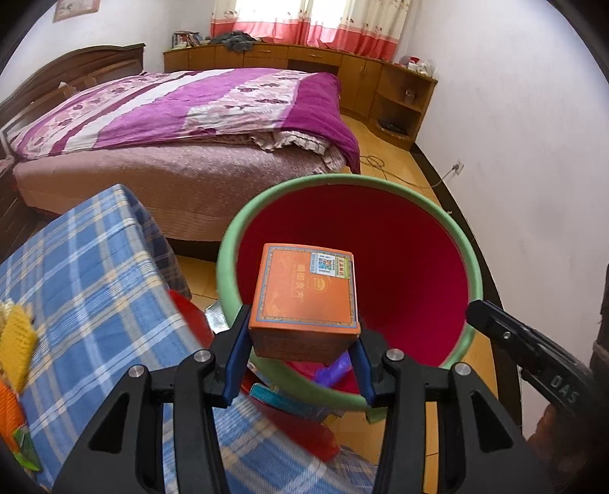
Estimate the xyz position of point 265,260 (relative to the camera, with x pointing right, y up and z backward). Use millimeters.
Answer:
(-16, -4, -105)

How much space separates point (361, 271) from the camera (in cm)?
35.8

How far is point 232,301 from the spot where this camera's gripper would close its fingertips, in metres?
0.05

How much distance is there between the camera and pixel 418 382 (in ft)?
0.20

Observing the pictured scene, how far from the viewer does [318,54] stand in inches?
77.08

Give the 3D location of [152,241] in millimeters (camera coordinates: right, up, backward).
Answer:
(-312, 21, -419)

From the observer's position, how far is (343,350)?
0.10 metres

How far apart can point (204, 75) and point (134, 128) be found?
1.22 meters

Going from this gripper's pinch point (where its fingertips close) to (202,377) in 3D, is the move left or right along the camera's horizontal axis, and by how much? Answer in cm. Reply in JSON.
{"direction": "left", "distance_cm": 3.4}

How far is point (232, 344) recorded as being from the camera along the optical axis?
8.5 centimetres

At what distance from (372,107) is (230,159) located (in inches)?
89.66

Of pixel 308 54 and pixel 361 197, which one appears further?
pixel 308 54

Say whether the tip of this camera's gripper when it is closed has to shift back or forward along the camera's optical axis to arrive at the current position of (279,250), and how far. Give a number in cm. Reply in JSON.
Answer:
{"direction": "back", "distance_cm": 2.2}

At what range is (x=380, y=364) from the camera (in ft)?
0.24

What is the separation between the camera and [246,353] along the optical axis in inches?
3.67

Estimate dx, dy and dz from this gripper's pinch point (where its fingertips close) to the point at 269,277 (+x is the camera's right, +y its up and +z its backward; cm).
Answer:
(-1.4, 2.3, 3.1)

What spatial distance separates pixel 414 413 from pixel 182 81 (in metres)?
1.89

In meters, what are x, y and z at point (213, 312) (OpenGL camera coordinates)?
(-0.153, -0.107, -0.378)

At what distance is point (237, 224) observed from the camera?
7.62 inches

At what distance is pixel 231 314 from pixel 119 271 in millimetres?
139

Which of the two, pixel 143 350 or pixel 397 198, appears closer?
pixel 143 350

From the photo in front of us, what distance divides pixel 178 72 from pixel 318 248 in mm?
2555

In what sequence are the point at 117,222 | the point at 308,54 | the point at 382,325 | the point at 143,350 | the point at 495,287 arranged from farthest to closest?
the point at 308,54 → the point at 495,287 → the point at 382,325 → the point at 117,222 → the point at 143,350

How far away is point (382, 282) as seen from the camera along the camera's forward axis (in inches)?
13.38

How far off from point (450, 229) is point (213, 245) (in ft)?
2.34

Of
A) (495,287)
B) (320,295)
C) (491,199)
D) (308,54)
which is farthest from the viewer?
(308,54)

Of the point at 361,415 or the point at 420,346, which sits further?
the point at 361,415
